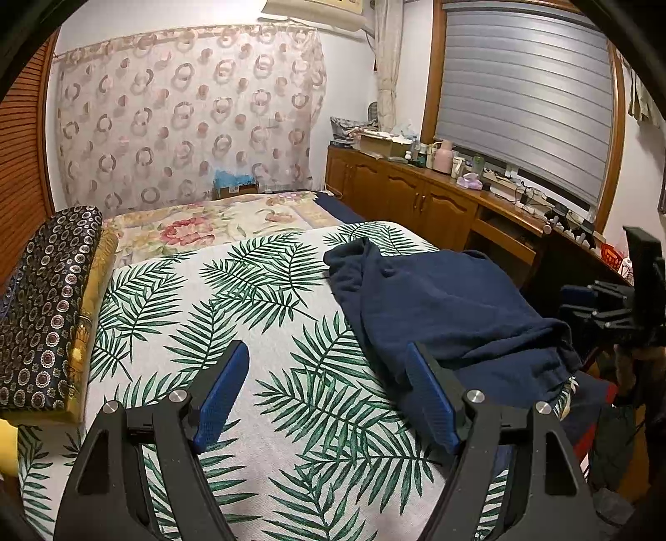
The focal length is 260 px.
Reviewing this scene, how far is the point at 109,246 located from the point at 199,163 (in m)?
1.678

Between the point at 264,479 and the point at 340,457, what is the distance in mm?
57

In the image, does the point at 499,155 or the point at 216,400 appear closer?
the point at 216,400

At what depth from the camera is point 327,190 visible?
2.145 meters

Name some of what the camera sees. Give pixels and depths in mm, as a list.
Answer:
- palm-leaf sheet (232,316): 259 mm
- wooden cabinet (425,203): 1383 mm

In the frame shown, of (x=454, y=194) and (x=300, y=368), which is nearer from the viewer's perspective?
(x=300, y=368)

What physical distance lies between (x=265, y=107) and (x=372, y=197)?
1.072m

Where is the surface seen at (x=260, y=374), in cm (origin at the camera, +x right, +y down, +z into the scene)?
(-5.9, 8.1, 20.7)

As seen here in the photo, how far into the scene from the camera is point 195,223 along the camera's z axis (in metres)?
1.003

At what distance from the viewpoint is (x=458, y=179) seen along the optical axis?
1241mm

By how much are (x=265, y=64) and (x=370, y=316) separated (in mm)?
2054

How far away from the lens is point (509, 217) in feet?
3.245

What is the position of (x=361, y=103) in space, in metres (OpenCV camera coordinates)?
(0.294, -1.601, 1.911)

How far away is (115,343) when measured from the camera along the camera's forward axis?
0.194 meters

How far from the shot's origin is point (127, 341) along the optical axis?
0.660ft

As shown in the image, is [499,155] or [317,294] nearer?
[317,294]

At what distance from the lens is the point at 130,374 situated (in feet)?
0.565

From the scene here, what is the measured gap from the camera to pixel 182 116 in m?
1.322
